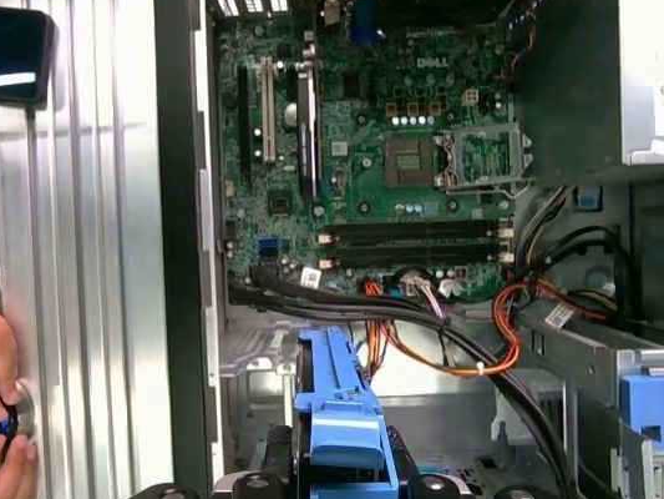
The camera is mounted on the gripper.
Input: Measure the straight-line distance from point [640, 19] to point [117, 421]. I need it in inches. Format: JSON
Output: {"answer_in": 19.3}
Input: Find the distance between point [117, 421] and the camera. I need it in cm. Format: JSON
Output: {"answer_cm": 43.6}
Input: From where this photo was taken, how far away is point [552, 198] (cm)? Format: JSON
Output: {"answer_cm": 41.4}
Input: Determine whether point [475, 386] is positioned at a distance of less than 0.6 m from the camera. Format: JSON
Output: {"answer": true}
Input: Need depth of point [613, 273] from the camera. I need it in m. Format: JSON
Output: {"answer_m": 0.436}
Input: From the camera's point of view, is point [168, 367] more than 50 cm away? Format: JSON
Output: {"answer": false}
